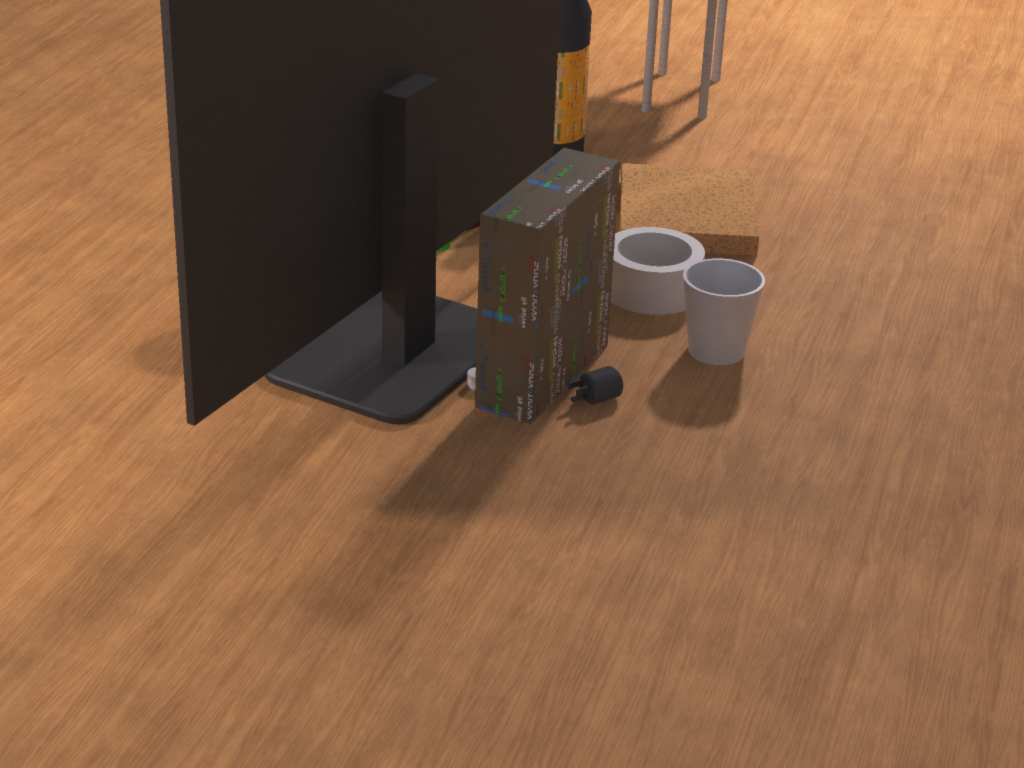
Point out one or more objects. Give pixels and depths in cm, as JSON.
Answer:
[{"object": "cup", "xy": [720, 308], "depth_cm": 179.2}, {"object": "box", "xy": [545, 283], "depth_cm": 167.2}]

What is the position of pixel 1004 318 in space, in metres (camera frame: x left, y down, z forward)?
(-0.501, -0.067, 1.935)

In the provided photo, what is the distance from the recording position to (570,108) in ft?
7.077

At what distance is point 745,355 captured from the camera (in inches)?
72.92

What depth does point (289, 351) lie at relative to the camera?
1654 millimetres

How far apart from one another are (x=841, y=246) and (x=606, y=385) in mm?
440

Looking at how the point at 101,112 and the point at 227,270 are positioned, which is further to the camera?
the point at 101,112

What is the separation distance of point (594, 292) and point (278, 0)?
0.449m

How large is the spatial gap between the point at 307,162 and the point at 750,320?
0.473 meters

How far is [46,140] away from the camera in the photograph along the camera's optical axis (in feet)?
7.325

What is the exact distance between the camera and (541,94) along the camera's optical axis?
1.945 metres

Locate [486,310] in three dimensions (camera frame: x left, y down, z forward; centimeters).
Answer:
(2.3, -6.6, 169.5)

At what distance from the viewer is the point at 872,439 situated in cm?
172.8

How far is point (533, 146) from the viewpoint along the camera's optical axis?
1963mm

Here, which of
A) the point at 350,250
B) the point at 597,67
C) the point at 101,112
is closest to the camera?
the point at 350,250

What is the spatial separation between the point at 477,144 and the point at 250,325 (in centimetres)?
37.2

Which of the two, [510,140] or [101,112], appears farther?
[101,112]

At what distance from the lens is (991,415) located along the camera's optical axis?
177.1cm
